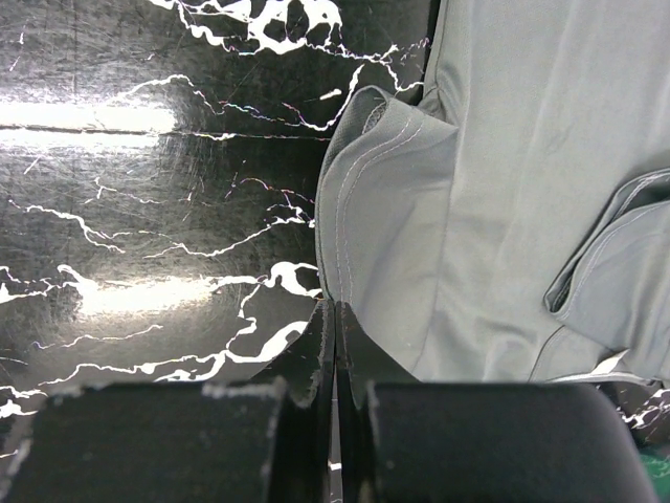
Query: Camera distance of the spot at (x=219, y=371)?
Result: 243 millimeters
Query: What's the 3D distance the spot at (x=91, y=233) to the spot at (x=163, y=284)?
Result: 42 millimeters
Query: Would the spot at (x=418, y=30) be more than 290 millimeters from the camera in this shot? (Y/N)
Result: N
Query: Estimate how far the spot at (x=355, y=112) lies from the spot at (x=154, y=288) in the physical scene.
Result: 137 millimeters
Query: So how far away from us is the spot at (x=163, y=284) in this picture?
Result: 213 millimeters
